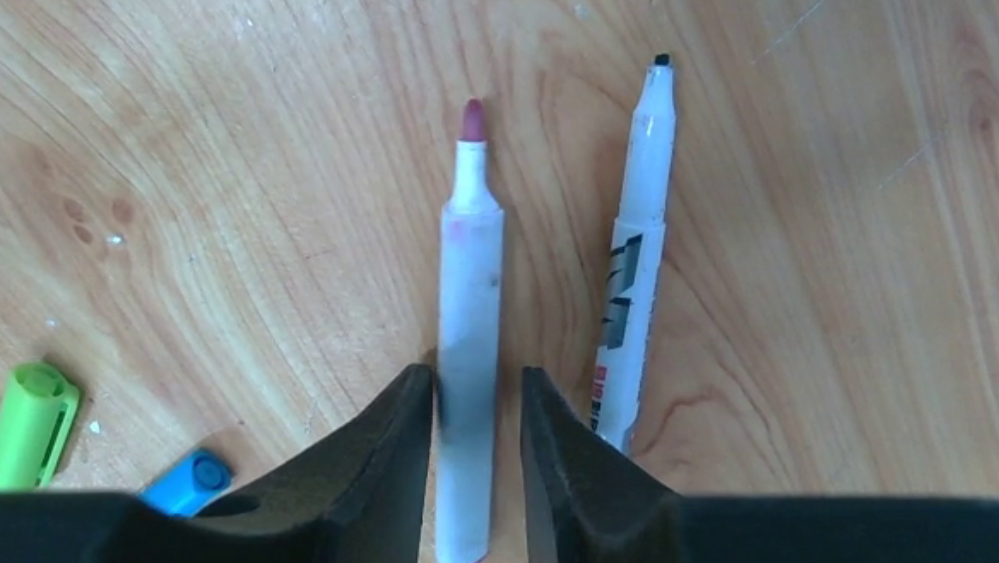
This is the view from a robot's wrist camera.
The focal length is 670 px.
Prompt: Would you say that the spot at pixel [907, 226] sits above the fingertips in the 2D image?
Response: Yes.

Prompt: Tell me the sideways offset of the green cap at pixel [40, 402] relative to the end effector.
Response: 9.9 centimetres left, roughly.

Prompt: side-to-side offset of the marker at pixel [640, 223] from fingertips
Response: Estimate: 3.2 centimetres right.

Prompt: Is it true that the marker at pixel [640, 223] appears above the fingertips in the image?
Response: Yes.

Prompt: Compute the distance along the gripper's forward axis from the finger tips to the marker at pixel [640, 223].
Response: 1.1 centimetres ahead.

